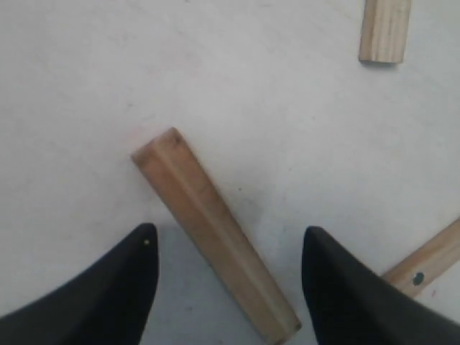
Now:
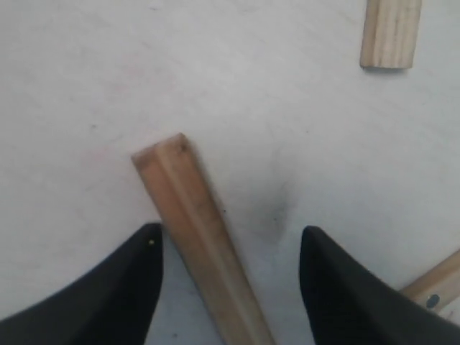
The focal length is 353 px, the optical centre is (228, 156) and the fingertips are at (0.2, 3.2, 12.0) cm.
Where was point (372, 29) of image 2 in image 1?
[370, 27]
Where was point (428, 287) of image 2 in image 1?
[414, 266]
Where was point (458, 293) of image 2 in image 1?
[441, 271]
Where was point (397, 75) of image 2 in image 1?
[390, 69]
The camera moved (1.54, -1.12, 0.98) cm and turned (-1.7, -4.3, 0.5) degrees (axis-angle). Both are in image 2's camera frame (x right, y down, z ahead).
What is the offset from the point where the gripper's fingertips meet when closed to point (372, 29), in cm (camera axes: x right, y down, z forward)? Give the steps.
In image 1: (370, 27)
Lens distortion: small
With the camera's turn undone = (370, 27) rotated by (1.7, 4.3, -0.5) degrees = (402, 9)
Parallax in x = 402 - 372 = 30 px
Pixels from centre = 402 - 228 = 174 px
Depth = (focal length * move right - pixels from centre * move ahead) / parallax = (353 * 1.54 - 174 * 0.98) / 30 = (543.62 - 170.52) / 30 = 373.1 / 30 = 12.4 cm
Right of the camera = (x - centre x) * depth / focal length = (372 - 228) * 12.4 / 353 = 5.1 cm
Down from the camera = (y - centre y) * depth / focal length = (29 - 156) * 12.4 / 353 = -4.5 cm
From the fingertips = (right, down, depth) - fingertips = (5.1, -4.5, 12.4) - (0.2, 3.2, 12.0) = (4.9, -7.7, 0.4) cm
Between the fingers? no
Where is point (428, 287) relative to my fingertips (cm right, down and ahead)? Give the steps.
In image 1: (414, 266)
Lens distortion: small
With the camera's turn undone = (414, 266) rotated by (1.7, 4.3, -0.5) degrees = (448, 257)
Parallax in y = 257 - 287 = -30 px
Pixels from centre = 257 - 156 = 101 px
Depth = (focal length * move down - pixels from centre * move ahead) / parallax = (353 * (-1.12) - 101 * 0.98) / (-30) = (-395.36 - 98.98) / (-30) = -494.34 / (-30) = 16.5 cm
Right of the camera ~ 9.2 cm
Down from the camera ~ 6.0 cm
From the fingertips = (right, down, depth) - fingertips = (9.2, 6.0, 16.5) - (0.2, 3.2, 12.0) = (9.0, 2.8, 4.5) cm
Between the fingers? no
